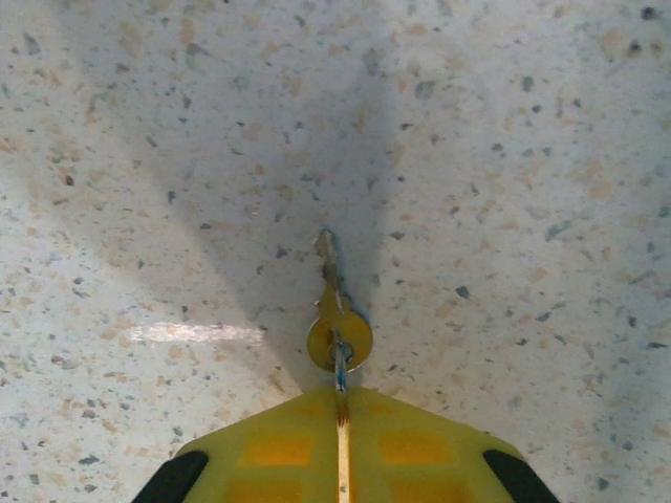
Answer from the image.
What's the depth to the key at (338, 330)? Measure in mm. Return JSON.
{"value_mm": 87}

the camera and pixel (149, 65) less than 50 millimeters apart? Return JSON.
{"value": false}

Give the depth of pixel (45, 472) relative to the camera. Measure in mm. Return JSON.
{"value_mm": 108}

What's the camera depth reading for pixel (457, 414)? Measure in mm. Return JSON.
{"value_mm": 92}

